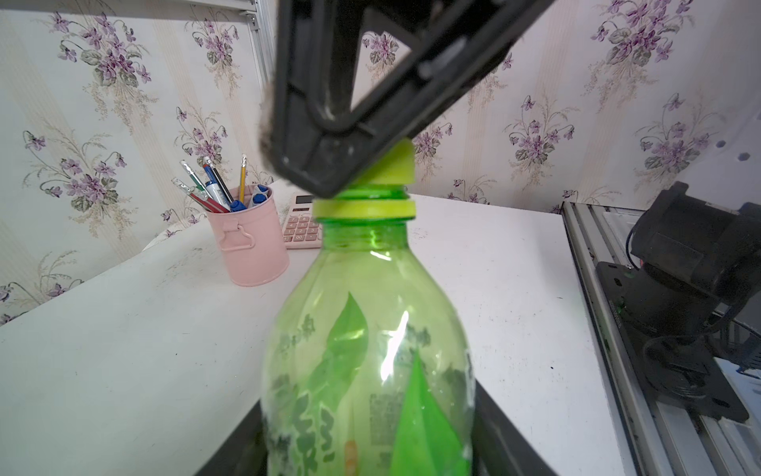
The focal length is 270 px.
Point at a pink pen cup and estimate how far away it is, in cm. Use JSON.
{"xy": [247, 232], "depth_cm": 35.5}
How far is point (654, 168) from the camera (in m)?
0.501
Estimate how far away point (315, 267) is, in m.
0.077
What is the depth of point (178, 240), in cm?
51.2
